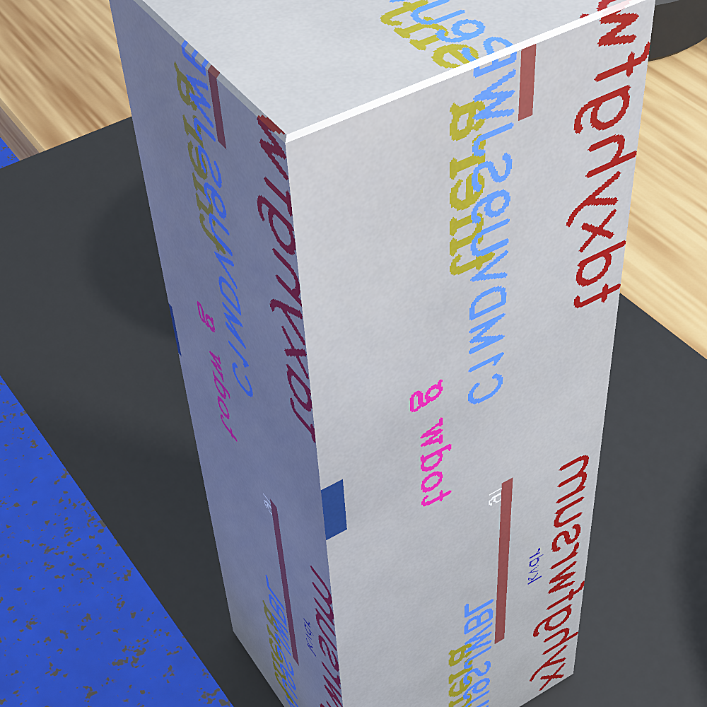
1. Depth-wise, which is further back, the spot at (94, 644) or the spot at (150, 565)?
The spot at (94, 644).
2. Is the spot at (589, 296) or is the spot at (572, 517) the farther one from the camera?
The spot at (572, 517).
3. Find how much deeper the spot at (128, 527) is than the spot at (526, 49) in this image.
204 millimetres.
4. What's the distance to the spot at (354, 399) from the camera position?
246 millimetres.
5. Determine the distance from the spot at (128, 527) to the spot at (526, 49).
251 millimetres.
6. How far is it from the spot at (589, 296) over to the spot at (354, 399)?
57 millimetres.
